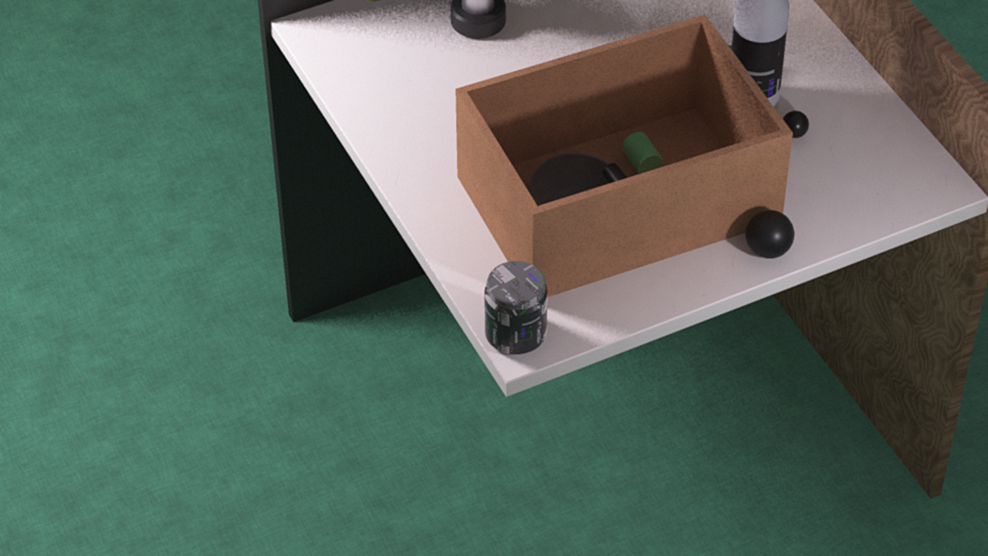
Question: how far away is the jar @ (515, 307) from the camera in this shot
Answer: approx. 314cm

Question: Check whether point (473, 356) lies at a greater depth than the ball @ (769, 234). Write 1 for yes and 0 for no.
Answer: 1

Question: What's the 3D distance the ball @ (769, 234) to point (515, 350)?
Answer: approx. 38cm

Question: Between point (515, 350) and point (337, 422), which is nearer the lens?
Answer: point (515, 350)

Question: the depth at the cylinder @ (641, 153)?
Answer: approx. 341cm

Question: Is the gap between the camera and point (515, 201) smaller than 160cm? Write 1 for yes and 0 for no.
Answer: 0

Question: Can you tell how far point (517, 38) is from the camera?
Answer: approx. 363cm

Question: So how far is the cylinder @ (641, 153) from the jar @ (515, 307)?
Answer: approx. 39cm

